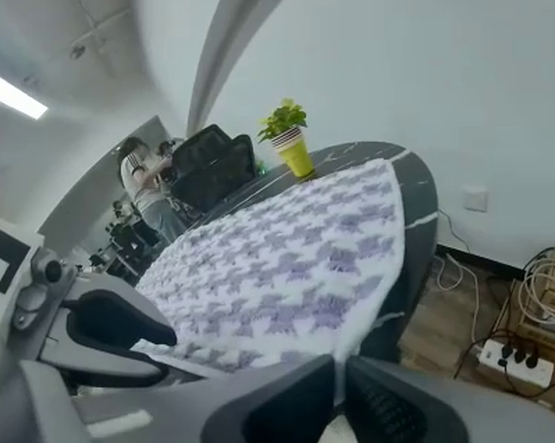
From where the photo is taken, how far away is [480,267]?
2.074 feet

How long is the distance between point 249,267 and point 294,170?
1.020ft

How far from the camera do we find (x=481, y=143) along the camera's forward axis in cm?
42.6

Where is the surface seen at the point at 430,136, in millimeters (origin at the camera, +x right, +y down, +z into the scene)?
(497, -317, 578)

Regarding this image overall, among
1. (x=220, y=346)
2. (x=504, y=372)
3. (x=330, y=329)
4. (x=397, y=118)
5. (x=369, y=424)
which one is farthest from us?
(x=397, y=118)

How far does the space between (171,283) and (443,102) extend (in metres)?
0.853

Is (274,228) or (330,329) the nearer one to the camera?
(330,329)

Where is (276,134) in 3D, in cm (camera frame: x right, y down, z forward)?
(-1.0, -20.4, 49.2)

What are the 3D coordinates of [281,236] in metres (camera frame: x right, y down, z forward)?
(0.005, 0.020, 0.281)

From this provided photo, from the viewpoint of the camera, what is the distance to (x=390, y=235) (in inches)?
6.44

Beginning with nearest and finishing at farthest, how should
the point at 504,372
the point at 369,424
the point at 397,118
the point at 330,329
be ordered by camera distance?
the point at 369,424 → the point at 330,329 → the point at 504,372 → the point at 397,118

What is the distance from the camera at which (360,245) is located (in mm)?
173

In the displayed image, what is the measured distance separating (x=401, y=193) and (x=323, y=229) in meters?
0.105

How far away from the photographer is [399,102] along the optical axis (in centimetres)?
60.5

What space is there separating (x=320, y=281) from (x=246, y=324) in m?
0.081

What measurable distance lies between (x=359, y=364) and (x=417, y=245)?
0.397ft

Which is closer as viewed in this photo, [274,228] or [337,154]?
[274,228]

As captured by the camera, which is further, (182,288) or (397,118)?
(397,118)

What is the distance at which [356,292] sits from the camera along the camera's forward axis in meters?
0.137

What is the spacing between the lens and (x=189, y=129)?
3112 mm

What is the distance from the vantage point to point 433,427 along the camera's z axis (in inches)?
1.25

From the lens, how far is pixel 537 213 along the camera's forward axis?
0.333 metres

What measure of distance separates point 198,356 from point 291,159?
16.58 inches
